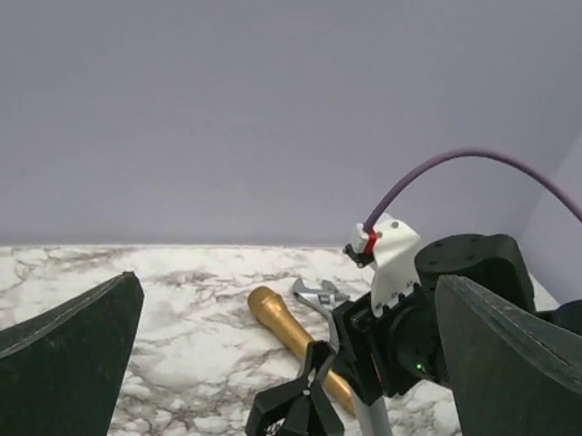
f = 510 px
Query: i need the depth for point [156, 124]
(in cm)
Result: 74.2 cm
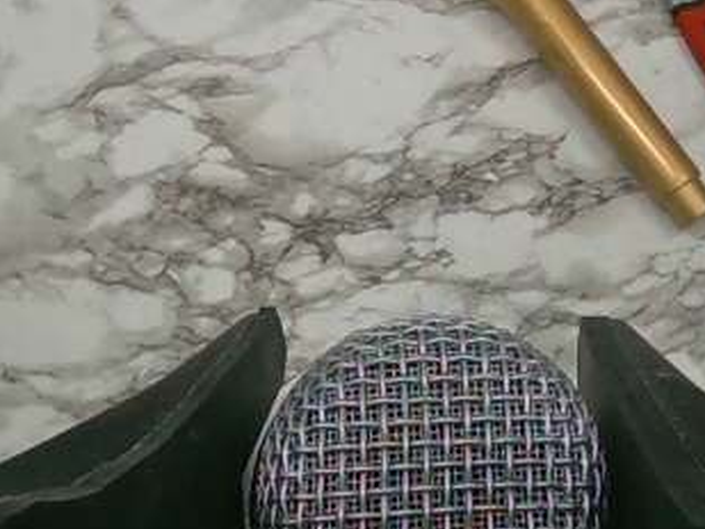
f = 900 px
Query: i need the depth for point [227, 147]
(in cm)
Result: 55.0 cm
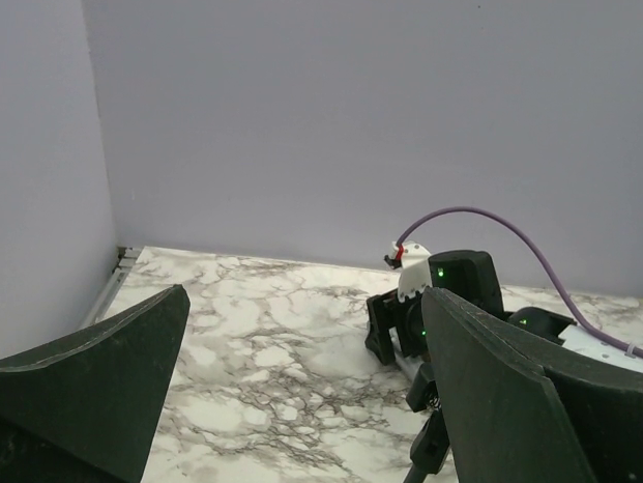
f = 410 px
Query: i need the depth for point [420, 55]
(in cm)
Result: 63.6 cm
